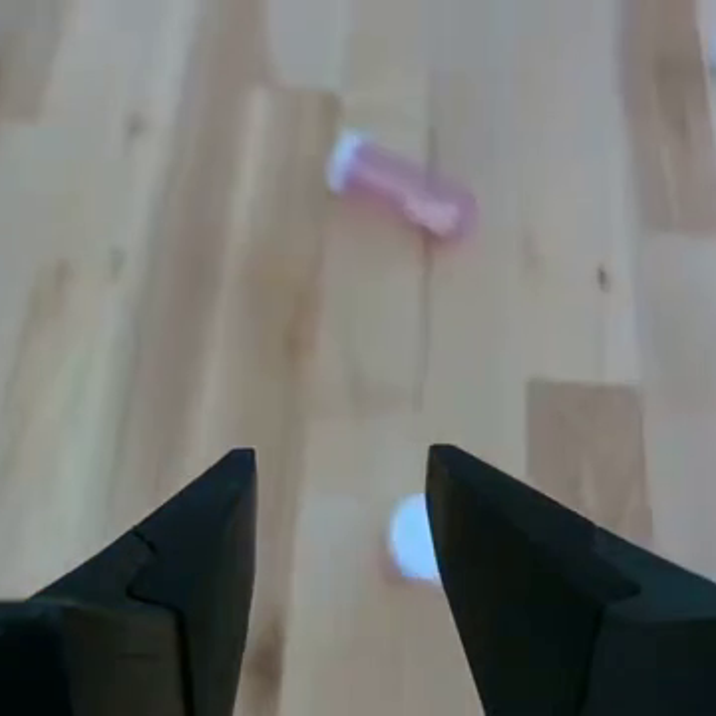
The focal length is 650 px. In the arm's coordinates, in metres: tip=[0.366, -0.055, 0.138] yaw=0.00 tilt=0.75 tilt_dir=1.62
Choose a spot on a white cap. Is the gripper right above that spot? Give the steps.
White cap: at (414, 555)
Where the gripper would land: (327, 565)
Error right in the image ≈ 0.024 m
Error up in the image ≈ -0.003 m
Image right, in the arm's axes = (cos(yaw), sin(yaw)) = (cos(0.00), sin(0.00)) = (1.000, 0.000)
Image up, in the arm's axes = (-sin(yaw), cos(yaw)) = (0.000, 1.000)
Move = error right × image right + error up × image up = 0.024 × (1.000, 0.000) + (-0.003) × (0.000, 1.000) = (0.024, -0.003) m
Target = tip + move = (0.366, -0.055) + (0.024, -0.003) = (0.390, -0.058) m
Distance to move = √(0.024² + (-0.003)²) = 0.024 m
Lined up (within 0.02 m)? 0.024 ≥ 0.02, so no
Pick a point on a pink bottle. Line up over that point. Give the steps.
Pink bottle: at (374, 176)
Where the gripper would land: (327, 565)
Error right in the image ≈ 0.025 m
Error up in the image ≈ 0.164 m
Image right, in the arm's axes = (cos(yaw), sin(yaw)) = (cos(0.00), sin(0.00)) = (1.000, 0.000)
Image up, in the arm's axes = (-sin(yaw), cos(yaw)) = (0.000, 1.000)
Move = error right × image right + error up × image up = 0.025 × (1.000, 0.000) + 0.164 × (0.000, 1.000) = (0.025, 0.164) m
Target = tip + move = (0.366, -0.055) + (0.025, 0.164) = (0.391, 0.109) m
Distance to move = √(0.025² + 0.164²) = 0.166 m
Lined up before moving (within 0.02 m)? 0.166 ≥ 0.02, so no
